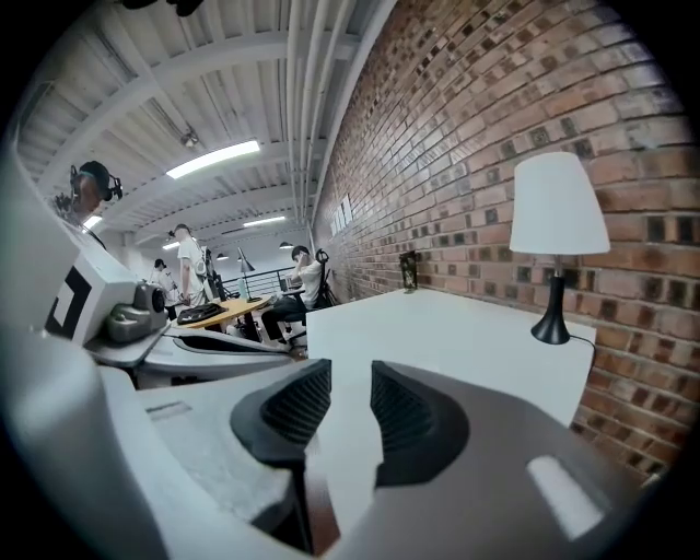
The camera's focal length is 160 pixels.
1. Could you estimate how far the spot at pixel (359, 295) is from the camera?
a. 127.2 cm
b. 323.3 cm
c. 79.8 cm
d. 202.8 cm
d
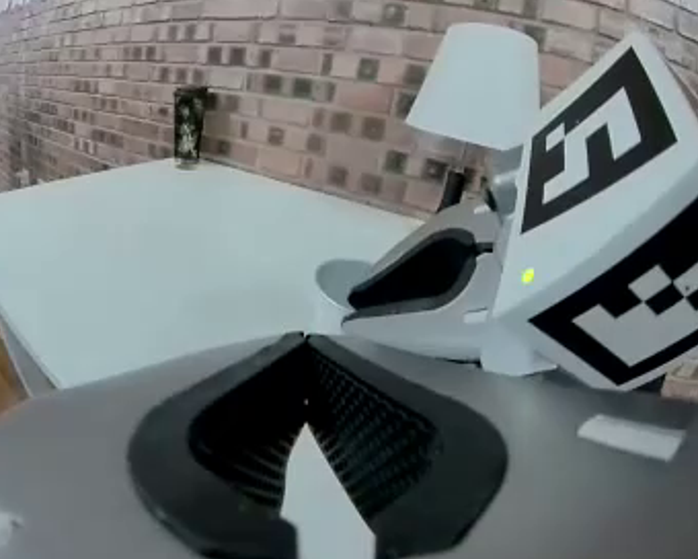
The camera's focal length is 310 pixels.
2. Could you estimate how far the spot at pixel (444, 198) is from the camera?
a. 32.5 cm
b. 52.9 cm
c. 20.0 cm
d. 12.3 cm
b
